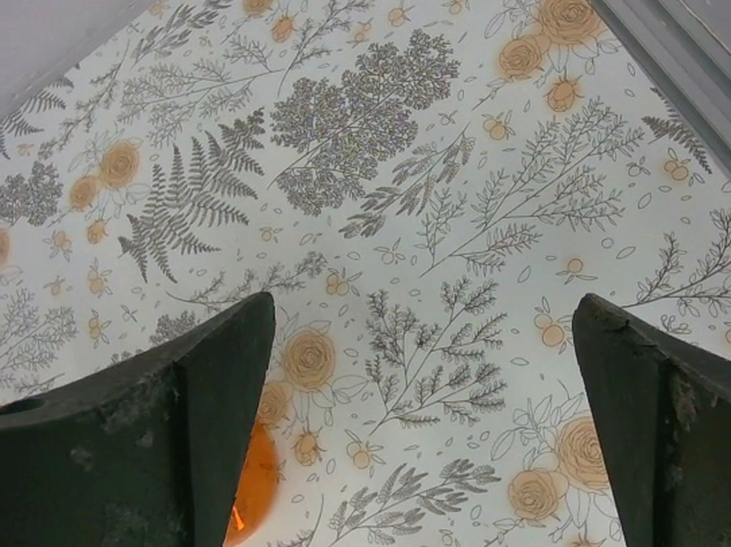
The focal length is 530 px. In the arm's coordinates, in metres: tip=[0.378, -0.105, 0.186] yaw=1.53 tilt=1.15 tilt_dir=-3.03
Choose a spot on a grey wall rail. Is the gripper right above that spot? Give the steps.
Grey wall rail: at (702, 69)
Going straight down, the gripper lands at: (512, 341)
Gap right in the image: about 0.119 m
Gap up in the image: about 0.154 m
Image right, in the arm's axes = (cos(yaw), sin(yaw)) = (cos(1.53), sin(1.53)) = (0.041, 0.999)
Image up, in the arm's axes = (-sin(yaw), cos(yaw)) = (-0.999, 0.041)
Move = gap right * image right + gap up * image up = 0.119 * (0.041, 0.999) + 0.154 * (-0.999, 0.041) = (-0.149, 0.125) m
Goal = tip + move = (0.378, -0.105) + (-0.149, 0.125) = (0.229, 0.020) m
Length of the move = sqrt((-0.149)^2 + 0.125^2) = 0.194 m
Lined up (within 0.02 m)? 0.194 >= 0.02, so no
